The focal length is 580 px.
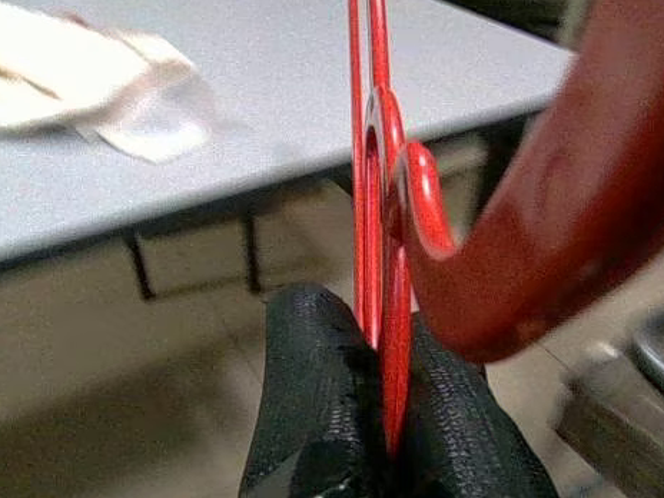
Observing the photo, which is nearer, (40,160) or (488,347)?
(488,347)

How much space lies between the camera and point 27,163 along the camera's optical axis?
301mm

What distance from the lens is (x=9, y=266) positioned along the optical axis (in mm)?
253

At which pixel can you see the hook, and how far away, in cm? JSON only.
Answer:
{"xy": [614, 152], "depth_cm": 4.4}

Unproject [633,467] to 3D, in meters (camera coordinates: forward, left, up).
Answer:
(0.584, -0.314, -0.227)

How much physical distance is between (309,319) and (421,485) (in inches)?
1.05

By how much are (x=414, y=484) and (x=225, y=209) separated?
0.257 metres

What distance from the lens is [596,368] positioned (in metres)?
0.637

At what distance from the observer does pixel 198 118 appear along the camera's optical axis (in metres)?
0.345

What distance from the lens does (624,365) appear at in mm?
612

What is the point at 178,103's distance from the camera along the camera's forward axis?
345 millimetres

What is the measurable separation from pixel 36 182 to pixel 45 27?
168mm

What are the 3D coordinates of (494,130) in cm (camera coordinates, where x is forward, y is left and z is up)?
(38.6, -10.9, 7.8)

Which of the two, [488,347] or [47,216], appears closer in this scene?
[488,347]

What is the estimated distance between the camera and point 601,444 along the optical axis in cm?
61.5

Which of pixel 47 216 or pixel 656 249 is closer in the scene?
pixel 656 249

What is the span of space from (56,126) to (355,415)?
13.12 inches

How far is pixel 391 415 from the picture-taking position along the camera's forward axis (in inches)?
2.54
